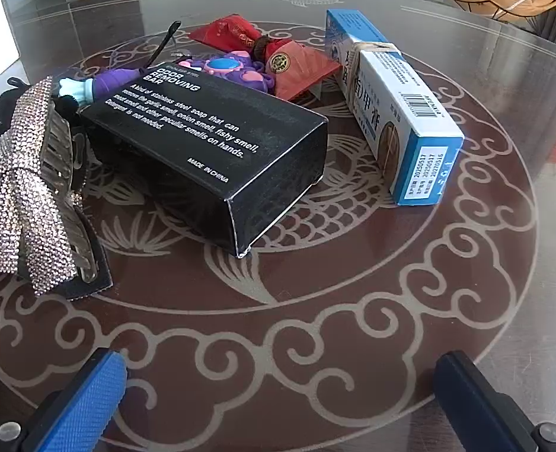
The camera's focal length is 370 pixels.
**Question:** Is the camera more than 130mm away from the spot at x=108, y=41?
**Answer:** yep

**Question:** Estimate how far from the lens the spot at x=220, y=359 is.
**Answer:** 114mm

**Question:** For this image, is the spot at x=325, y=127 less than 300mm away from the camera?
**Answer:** yep

